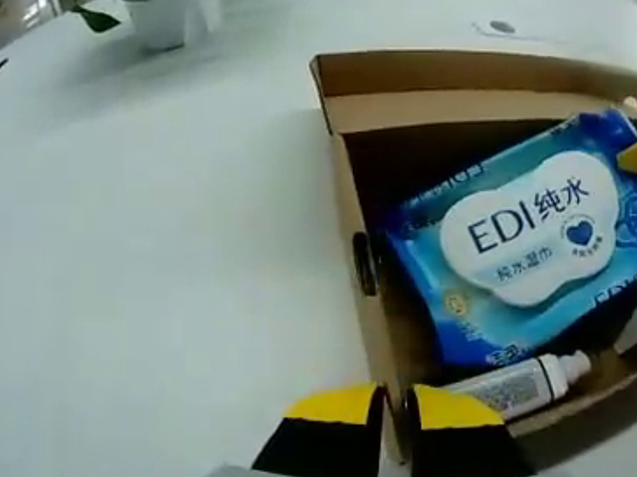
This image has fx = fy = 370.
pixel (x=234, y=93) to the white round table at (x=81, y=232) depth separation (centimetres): 8.5
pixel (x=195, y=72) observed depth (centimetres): 40.8
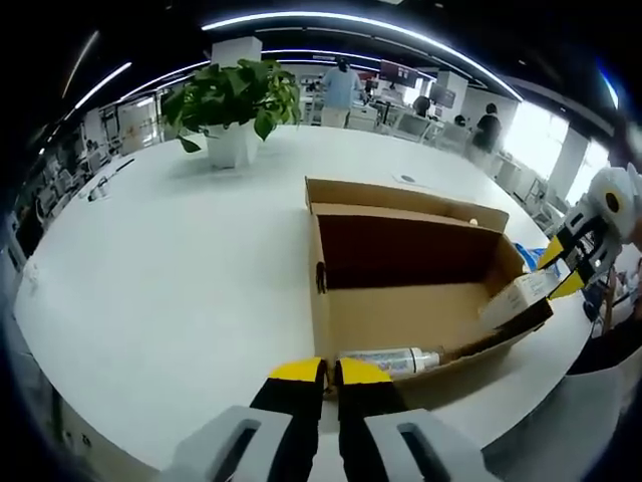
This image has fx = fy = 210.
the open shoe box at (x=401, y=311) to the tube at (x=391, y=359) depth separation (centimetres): 6.3
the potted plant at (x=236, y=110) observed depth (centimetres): 33.4
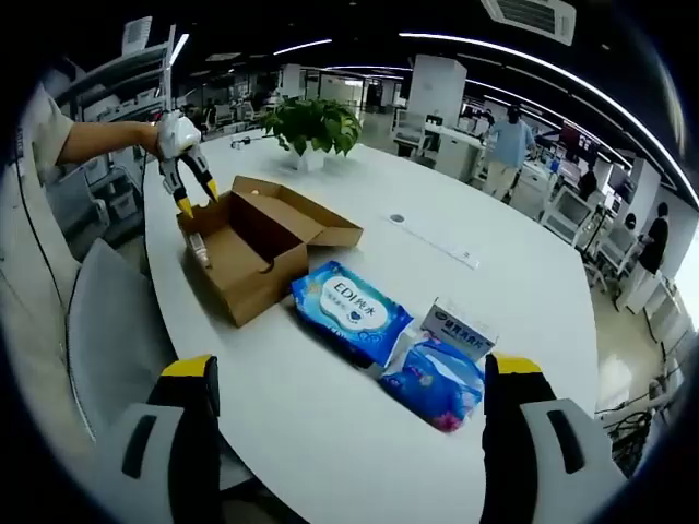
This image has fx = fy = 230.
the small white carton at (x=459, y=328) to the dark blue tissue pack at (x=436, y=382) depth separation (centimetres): 7.2
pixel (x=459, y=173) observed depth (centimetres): 276.2
